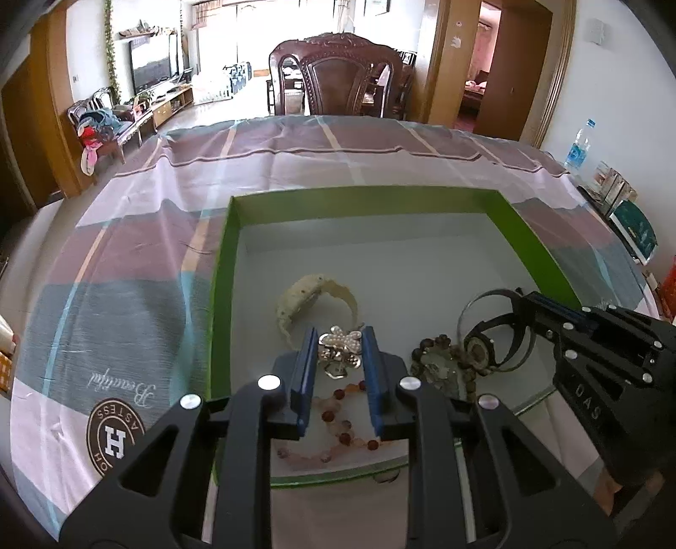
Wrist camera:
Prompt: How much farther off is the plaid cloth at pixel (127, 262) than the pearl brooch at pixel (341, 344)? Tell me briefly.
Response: The plaid cloth at pixel (127, 262) is 111 mm farther back.

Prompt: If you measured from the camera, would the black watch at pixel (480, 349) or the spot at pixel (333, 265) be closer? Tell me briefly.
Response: The black watch at pixel (480, 349) is closer.

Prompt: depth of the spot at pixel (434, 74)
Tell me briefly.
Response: Approximately 1549 mm.

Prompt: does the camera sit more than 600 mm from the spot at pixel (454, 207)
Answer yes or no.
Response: no

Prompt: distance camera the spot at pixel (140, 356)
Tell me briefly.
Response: That's 170 mm.

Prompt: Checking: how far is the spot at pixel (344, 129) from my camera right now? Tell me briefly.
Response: Close to 499 mm.

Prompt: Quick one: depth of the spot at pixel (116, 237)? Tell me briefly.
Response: 258 mm.

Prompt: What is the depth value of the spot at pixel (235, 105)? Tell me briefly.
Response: About 3090 mm from the camera.

